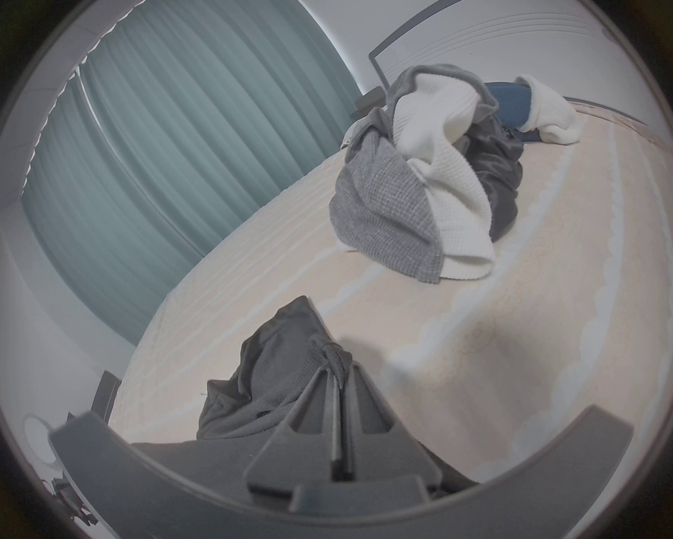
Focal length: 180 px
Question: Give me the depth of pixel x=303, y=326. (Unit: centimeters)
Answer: 14.2 cm

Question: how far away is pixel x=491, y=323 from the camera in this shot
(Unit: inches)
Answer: 3.2 in

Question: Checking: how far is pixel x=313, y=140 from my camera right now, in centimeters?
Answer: 113.5 cm

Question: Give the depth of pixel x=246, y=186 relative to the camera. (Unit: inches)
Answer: 44.2 in

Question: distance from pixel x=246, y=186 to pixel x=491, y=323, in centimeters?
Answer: 140.0 cm

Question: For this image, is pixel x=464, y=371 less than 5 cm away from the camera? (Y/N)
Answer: N

